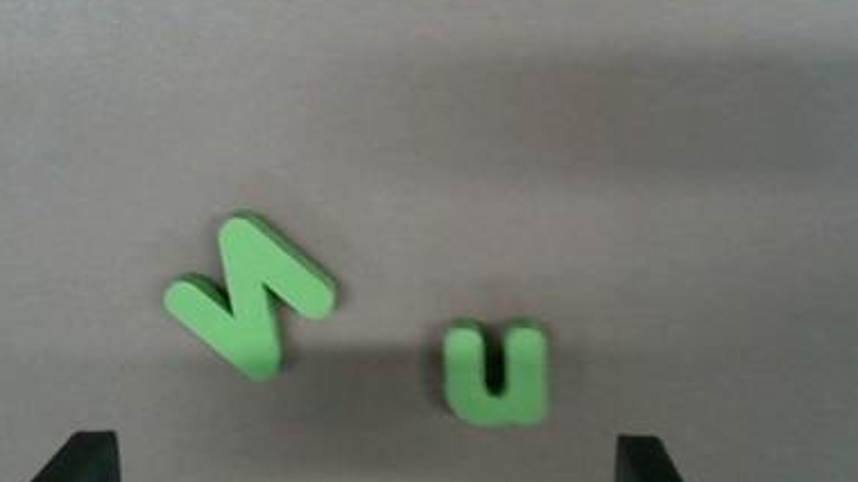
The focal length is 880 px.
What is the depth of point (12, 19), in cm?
20.5
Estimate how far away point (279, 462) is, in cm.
22.0
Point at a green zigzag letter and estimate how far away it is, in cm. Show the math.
Location: (266, 270)
Opposite edges: (212, 345), (295, 246)
Apparent size = sqrt((295 - 212)^2 + (345 - 246)^2) = 129 px
True size ≈ 3.1 cm
Distance from the camera = focal length * true size / apparent size = 880 * 3.1 / 129 = 21.1 cm
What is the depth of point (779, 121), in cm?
20.5
